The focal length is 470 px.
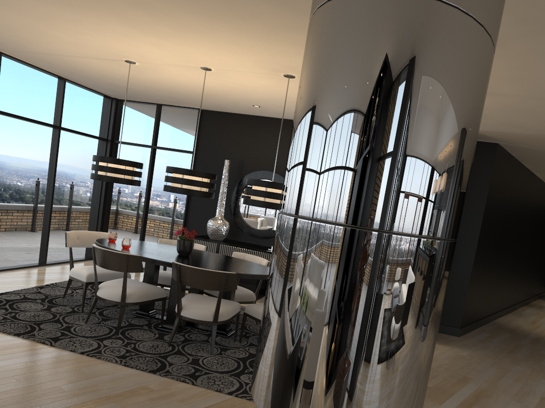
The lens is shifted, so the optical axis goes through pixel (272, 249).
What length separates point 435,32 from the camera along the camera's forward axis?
118cm

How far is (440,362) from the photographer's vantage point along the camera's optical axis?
530cm

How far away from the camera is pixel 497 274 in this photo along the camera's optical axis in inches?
312

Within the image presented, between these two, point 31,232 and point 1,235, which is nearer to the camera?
point 1,235

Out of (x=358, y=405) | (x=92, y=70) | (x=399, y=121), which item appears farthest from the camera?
(x=92, y=70)

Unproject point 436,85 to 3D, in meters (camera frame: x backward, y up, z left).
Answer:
(-1.21, 0.42, -0.42)

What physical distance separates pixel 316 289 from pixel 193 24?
305cm

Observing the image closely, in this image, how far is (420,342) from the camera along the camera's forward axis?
4.52 feet

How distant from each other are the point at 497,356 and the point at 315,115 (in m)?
5.67

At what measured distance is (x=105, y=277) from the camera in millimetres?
5114

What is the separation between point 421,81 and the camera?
1.19 meters

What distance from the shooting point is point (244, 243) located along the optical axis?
7.28 m

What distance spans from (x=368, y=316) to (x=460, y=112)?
2.01 feet

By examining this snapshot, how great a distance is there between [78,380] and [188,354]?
3.48 feet

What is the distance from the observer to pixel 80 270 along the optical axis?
16.7 feet

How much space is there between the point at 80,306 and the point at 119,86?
3.32 meters

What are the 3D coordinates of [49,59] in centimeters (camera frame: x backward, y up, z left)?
(-564, 228, 267)

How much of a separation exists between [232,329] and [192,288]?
25.1 inches

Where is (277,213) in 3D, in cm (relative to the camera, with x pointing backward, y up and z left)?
(-723, 54, -7)

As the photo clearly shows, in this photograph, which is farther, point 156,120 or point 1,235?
point 156,120

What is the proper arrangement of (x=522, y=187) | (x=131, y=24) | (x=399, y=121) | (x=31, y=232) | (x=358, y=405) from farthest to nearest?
(x=522, y=187) > (x=31, y=232) > (x=131, y=24) > (x=358, y=405) > (x=399, y=121)

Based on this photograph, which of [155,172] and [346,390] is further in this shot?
[155,172]

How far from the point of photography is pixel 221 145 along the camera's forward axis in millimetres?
7423
